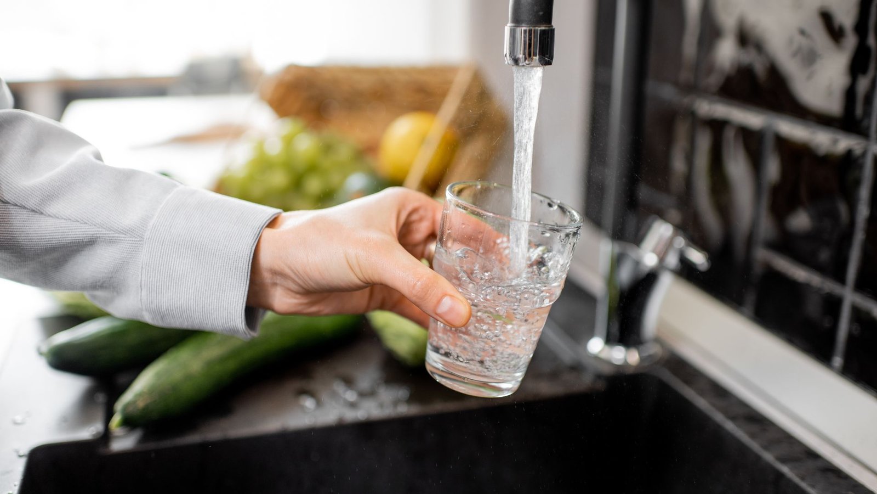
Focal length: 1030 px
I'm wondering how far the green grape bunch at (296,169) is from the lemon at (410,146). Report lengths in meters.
0.105
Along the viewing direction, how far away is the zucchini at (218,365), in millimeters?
682
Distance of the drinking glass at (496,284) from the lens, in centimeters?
50.1
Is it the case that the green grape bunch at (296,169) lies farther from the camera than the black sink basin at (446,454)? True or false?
True
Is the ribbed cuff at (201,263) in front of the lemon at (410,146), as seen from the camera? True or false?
True
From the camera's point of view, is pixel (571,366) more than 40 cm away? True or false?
True
